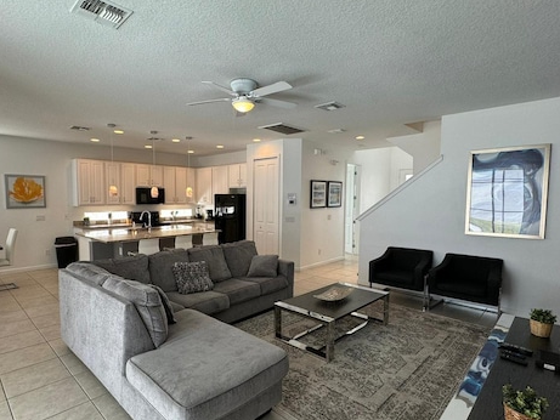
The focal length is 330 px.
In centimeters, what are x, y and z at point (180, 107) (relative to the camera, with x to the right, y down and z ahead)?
(-129, -131, 410)

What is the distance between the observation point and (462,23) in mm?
2319

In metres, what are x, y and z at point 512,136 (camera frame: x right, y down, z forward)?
(2.83, -0.90, 4.35)

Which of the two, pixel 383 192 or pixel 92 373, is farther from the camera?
pixel 383 192

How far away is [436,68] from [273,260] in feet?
8.94

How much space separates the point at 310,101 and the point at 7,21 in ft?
9.52

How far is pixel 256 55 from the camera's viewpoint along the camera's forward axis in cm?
268

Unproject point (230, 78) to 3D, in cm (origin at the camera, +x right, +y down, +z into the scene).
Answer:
(-50, -127, 315)

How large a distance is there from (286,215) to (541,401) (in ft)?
16.6

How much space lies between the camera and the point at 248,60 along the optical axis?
2.77 meters

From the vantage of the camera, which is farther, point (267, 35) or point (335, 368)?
point (335, 368)

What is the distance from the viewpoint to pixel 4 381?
7.91ft

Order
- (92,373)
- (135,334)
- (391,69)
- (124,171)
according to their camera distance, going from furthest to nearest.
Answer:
(124,171) > (391,69) > (92,373) > (135,334)

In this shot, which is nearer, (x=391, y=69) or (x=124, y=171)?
(x=391, y=69)

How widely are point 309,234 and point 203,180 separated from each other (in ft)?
11.6

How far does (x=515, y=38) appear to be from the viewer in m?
2.55

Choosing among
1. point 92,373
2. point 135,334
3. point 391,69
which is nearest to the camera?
point 135,334

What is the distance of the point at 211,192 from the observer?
8532 millimetres

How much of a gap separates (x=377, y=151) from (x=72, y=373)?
25.3ft

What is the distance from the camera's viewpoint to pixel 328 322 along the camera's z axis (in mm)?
2956

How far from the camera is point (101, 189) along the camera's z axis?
22.6 ft

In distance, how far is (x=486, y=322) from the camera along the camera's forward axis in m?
4.23

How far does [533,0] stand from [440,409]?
8.78 feet
